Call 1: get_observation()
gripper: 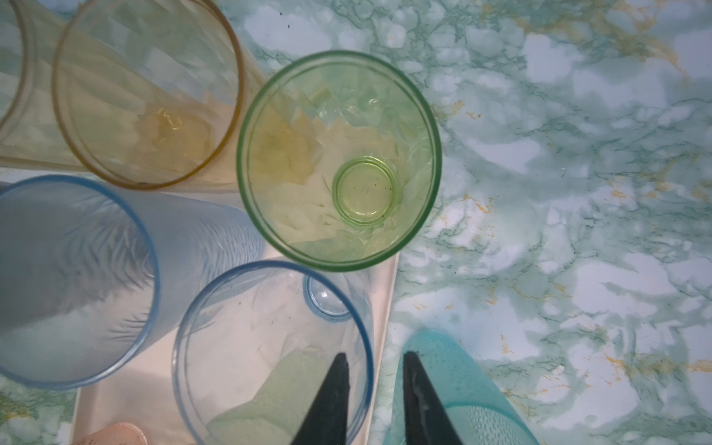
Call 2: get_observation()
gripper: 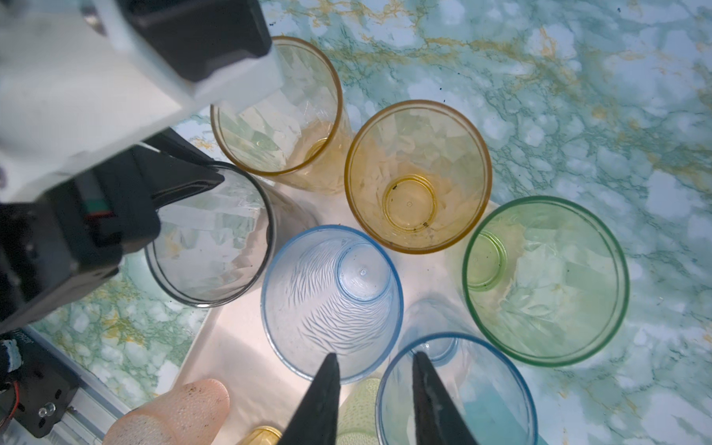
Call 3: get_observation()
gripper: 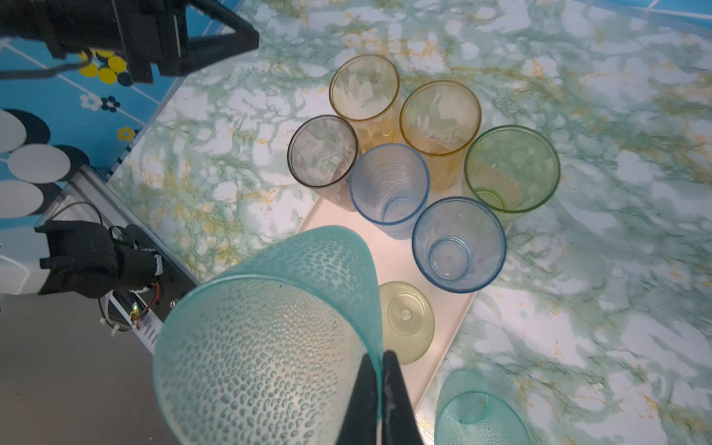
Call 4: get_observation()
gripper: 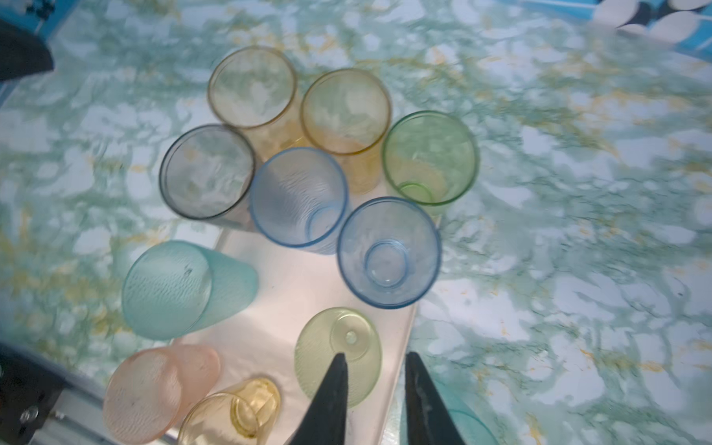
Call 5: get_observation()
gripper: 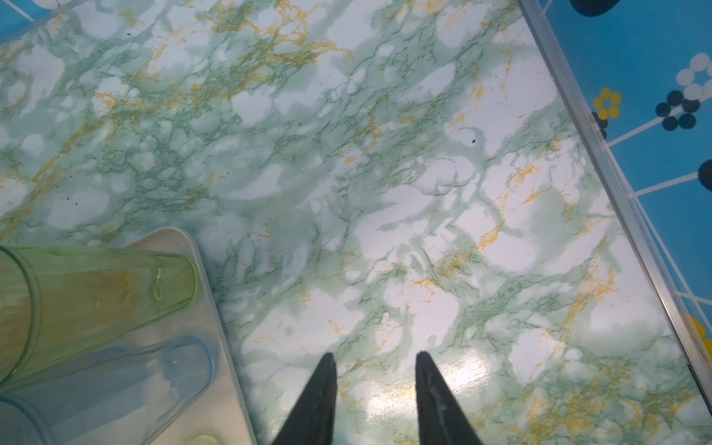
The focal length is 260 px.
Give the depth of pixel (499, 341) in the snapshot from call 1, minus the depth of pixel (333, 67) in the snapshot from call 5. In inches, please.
-2.2

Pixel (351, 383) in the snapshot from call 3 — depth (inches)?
5.1

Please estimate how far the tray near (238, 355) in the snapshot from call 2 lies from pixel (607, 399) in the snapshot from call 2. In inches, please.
15.1

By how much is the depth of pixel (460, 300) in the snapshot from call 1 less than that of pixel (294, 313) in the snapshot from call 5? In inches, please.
1.5

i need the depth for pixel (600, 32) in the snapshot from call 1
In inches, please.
9.1

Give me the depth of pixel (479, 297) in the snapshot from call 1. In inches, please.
9.5

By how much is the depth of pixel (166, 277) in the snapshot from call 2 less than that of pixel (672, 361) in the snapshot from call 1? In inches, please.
2.2

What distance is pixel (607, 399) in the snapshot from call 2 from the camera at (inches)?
10.0

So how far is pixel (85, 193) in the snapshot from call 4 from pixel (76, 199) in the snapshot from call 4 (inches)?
0.5

